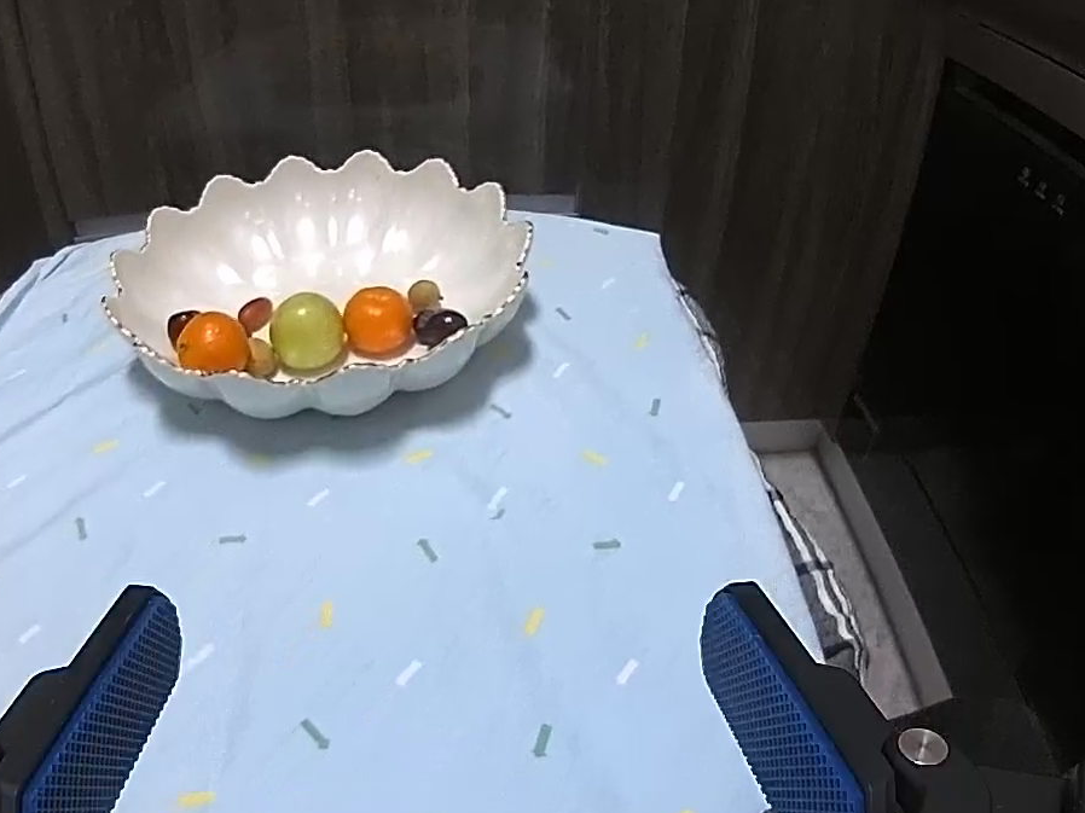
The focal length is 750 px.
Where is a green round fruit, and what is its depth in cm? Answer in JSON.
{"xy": [305, 331], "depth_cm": 45.7}
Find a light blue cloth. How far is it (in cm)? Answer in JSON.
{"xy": [439, 805], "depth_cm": 26.4}
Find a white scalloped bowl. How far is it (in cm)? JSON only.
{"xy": [311, 227], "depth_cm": 58.5}
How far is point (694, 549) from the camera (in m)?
0.357
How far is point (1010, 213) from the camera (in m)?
0.553
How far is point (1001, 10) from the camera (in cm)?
50.0
